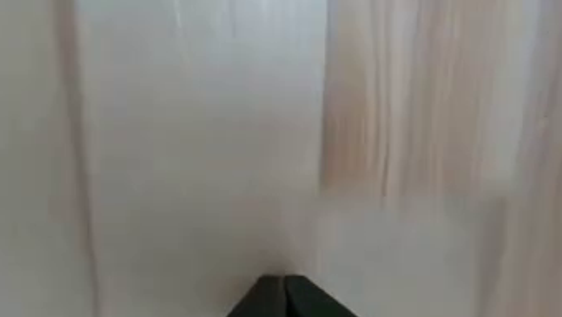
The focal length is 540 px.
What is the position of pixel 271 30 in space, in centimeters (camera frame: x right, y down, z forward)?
(-0.2, -2.2, 9.6)

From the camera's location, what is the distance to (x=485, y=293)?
0.121 metres

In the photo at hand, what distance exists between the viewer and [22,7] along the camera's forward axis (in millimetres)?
84

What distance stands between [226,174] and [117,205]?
0.021 meters

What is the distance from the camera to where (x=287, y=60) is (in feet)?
0.322

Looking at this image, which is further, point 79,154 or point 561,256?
point 561,256

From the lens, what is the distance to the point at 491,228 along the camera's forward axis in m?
0.118

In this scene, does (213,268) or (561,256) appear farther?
(561,256)

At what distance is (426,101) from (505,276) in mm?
45

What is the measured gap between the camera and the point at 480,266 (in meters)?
0.119

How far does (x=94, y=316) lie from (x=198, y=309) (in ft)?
0.066

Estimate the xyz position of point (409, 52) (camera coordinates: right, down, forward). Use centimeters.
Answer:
(2.4, -2.0, 10.4)

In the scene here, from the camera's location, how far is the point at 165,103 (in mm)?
94

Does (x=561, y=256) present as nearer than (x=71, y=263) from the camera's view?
No

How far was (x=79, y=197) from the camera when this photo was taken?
0.092 metres

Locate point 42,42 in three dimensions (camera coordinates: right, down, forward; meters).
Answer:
(-0.039, -0.019, 0.086)

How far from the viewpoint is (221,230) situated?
10.1 cm

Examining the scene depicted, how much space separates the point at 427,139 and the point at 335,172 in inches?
0.78

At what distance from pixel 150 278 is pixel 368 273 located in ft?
0.147

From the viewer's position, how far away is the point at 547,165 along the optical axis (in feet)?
0.388
